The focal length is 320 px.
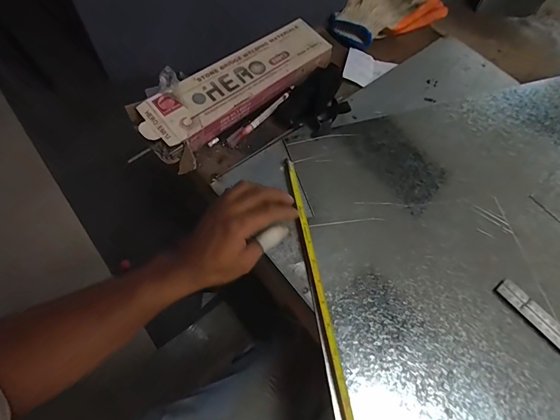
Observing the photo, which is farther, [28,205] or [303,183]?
[28,205]

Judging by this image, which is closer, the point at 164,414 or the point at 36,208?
the point at 164,414

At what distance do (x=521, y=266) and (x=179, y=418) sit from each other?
0.485 meters

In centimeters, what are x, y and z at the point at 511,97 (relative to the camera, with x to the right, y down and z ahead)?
(39.7, -19.4, 55.5)

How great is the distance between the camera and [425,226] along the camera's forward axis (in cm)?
43.6

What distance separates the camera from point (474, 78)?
56.7cm

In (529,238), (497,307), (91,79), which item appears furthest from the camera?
(91,79)

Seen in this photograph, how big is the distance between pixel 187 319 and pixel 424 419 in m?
0.811

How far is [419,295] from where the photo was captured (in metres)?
0.393

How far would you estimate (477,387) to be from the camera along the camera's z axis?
0.350 metres

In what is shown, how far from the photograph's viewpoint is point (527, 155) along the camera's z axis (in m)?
0.498

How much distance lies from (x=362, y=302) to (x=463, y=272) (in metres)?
0.138

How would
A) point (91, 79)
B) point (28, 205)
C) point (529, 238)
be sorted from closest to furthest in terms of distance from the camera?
point (529, 238) → point (91, 79) → point (28, 205)

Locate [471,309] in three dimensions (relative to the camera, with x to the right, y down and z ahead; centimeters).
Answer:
(23.0, 11.9, 38.9)

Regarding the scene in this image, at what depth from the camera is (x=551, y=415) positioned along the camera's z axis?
340 millimetres

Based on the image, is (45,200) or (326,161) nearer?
(326,161)

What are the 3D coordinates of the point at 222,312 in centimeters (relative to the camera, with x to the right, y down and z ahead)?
(-17.7, 31.3, 99.1)

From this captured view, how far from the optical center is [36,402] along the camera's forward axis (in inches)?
12.90

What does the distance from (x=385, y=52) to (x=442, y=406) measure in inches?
22.06

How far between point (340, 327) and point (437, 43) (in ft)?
1.831

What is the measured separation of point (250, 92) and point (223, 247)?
258 millimetres

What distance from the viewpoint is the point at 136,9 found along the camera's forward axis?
4.715ft

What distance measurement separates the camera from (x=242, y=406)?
1.485 feet
